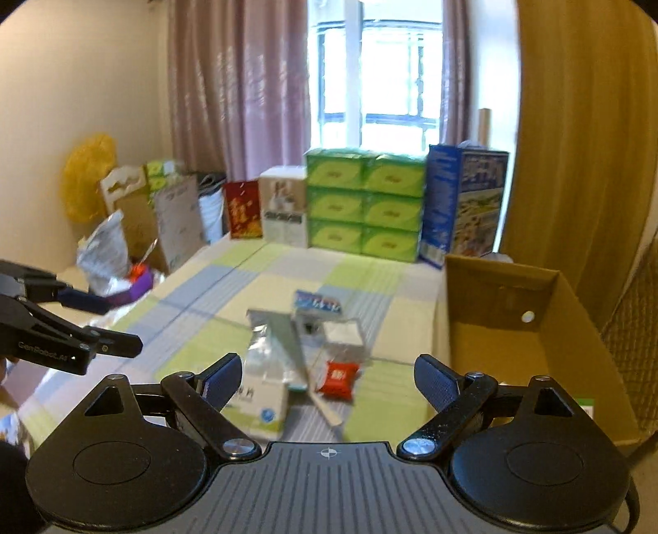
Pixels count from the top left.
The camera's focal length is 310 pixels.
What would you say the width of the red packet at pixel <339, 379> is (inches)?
1.6 inches
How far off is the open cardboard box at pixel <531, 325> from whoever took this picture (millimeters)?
465 millimeters
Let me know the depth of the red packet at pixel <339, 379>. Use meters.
0.389 meters
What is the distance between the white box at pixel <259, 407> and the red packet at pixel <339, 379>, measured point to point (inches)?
4.6 inches
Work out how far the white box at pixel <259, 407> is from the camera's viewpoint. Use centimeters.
32.0 centimeters
